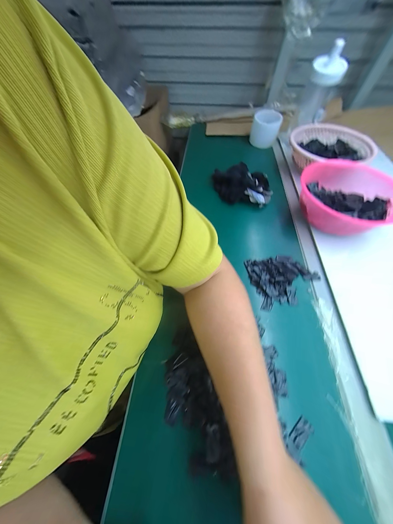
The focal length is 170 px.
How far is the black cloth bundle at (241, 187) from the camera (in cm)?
45.2
